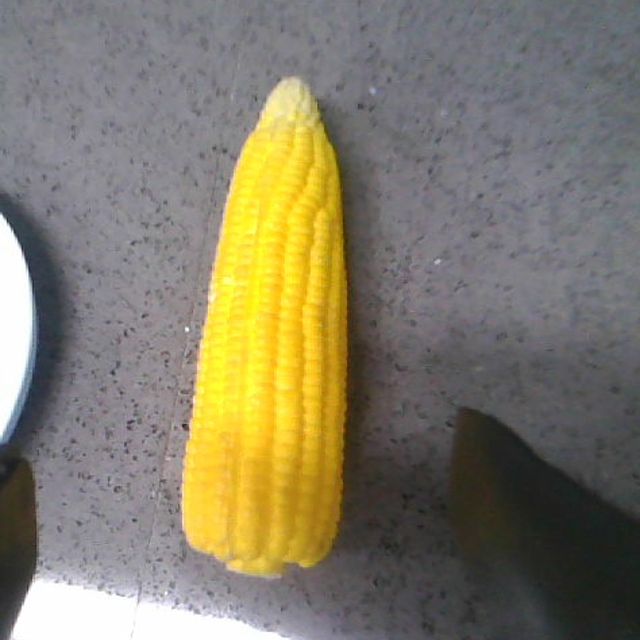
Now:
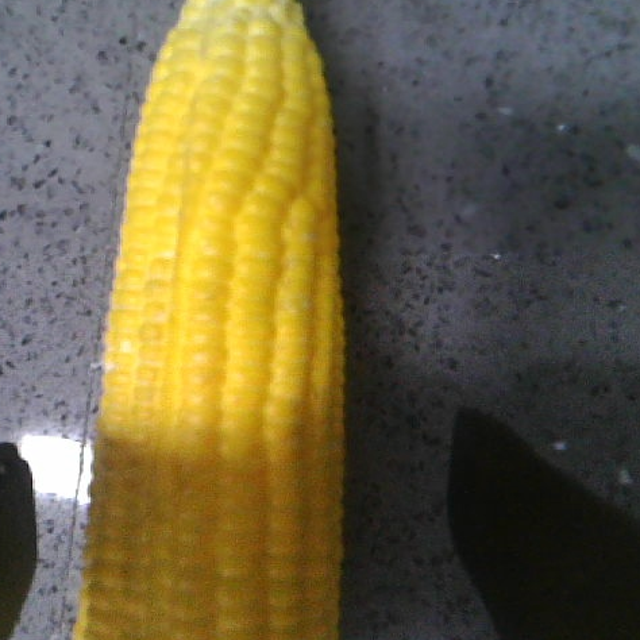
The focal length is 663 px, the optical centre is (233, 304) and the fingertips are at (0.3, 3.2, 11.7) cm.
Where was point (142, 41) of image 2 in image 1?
[226, 148]
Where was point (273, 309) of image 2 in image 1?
[309, 259]
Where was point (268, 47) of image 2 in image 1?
[306, 137]
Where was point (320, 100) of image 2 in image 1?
[333, 166]
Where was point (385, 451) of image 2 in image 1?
[372, 375]
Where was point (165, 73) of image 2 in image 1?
[250, 150]
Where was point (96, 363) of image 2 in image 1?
[189, 327]
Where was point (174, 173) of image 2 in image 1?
[256, 193]
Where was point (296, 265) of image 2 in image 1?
[321, 239]
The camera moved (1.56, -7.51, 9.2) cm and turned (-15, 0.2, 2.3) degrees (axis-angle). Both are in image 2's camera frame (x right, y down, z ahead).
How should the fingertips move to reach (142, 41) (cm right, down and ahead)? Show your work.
In image 1: (226, 148)
Lens distortion: small
Without the rotation = (226, 148) rotated by (15, -0.2, -2.3) degrees = (212, -52)
Disparity in y = -52 - 41 = -93 px
Pixels from centre = -52 - 304 = -356 px
Depth = (focal length * move down - pixels from centre * move ahead) / disparity = (663 * (-7.51) - (-356) * 9.2) / (-93) = (-4979.13 - (-3275.2)) / (-93) = -1703.93 / (-93) = 18.3 cm
Right of the camera = (x - centre x) * depth / focal length = (142 - 233) * 18.3 / 663 = -2.5 cm
Down from the camera = (y - centre y) * depth / focal length = (41 - 304) * 18.3 / 663 = -7.3 cm
From the fingertips = (right, down, depth) - fingertips = (-2.5, -7.3, 18.3) - (0.3, 3.2, 11.7) = (-2.8, -10.5, 6.6) cm
Is that point where the fingertips would close? no
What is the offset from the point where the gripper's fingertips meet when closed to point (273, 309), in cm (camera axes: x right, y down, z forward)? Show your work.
In image 1: (309, 259)
Lens distortion: small
Without the rotation = (309, 259) rotated by (15, -0.2, -2.3) degrees = (305, 74)
Disparity in y = 74 - 309 = -235 px
Pixels from centre = 74 - 304 = -230 px
Depth = (focal length * move down - pixels from centre * move ahead) / disparity = (663 * (-7.51) - (-230) * 9.2) / (-235) = (-4979.13 - (-2116)) / (-235) = -2863.13 / (-235) = 12.2 cm
Right of the camera = (x - centre x) * depth / focal length = (273 - 233) * 12.2 / 663 = 0.7 cm
Down from the camera = (y - centre y) * depth / focal length = (309 - 304) * 12.2 / 663 = 0.1 cm
From the fingertips = (right, down, depth) - fingertips = (0.7, 0.1, 12.2) - (0.3, 3.2, 11.7) = (0.4, -3.1, 0.5) cm
Is that point where the fingertips would close? no
